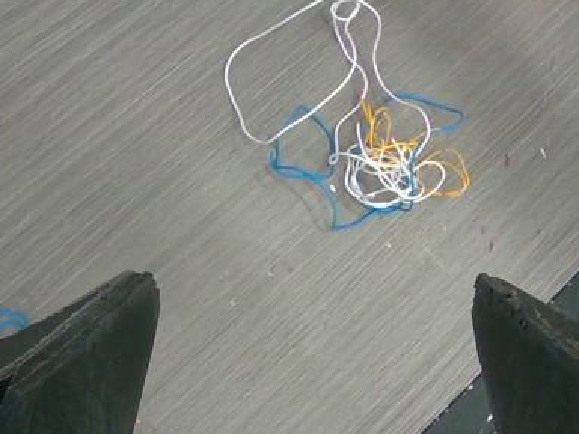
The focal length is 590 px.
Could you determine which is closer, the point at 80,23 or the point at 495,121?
the point at 80,23

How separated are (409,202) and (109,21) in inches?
10.21

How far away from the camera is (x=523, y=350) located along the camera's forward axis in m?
0.11

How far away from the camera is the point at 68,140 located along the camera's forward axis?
1.387ft

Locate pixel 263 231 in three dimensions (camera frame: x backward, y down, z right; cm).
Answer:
(-44.3, 1.1, -1.9)

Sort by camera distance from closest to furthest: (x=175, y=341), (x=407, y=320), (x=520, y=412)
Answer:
(x=520, y=412) < (x=175, y=341) < (x=407, y=320)

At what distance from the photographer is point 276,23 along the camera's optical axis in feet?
1.48

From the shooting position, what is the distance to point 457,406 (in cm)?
46.1

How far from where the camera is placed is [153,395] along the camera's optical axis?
16.66 inches

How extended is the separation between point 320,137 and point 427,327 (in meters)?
0.17

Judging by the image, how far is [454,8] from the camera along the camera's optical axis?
47.9cm

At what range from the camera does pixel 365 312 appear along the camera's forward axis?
1.485 ft

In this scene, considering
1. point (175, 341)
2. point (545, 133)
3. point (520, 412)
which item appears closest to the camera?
point (520, 412)

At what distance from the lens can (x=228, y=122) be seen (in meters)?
0.44

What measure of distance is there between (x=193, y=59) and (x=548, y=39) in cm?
30.0

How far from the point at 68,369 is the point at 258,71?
37.5 cm

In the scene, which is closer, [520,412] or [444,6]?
[520,412]

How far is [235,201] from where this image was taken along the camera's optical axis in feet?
1.45

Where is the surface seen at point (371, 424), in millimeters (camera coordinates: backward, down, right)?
(-449, 158, 63)

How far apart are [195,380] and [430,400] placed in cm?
18.2

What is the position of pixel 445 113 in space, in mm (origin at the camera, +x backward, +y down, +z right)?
(-473, -84, 127)

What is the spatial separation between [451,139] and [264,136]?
15.2 cm

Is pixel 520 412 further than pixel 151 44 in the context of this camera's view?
No
